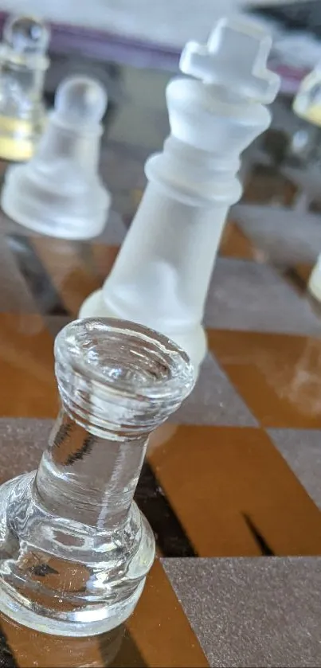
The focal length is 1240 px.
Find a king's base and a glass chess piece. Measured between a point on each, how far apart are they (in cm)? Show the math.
King's base: pixel (179, 337), depth ≈ 22.7 cm
Glass chess piece: pixel (192, 186), depth ≈ 21.9 cm
Offset in the image plane ≈ 2.7 cm
Depth offset = 22.7 - 21.9 = 0.8 cm
Straight-line distance = √(offset in the image plane² + depth offset²) = √(2.7² + 0.8²) = 2.8 cm
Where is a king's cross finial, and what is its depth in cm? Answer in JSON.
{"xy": [234, 60], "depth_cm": 21.1}
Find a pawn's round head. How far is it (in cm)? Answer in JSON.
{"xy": [80, 100], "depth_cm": 27.2}
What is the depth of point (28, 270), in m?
0.25
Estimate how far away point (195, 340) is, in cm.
23.1
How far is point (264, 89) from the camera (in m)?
0.21
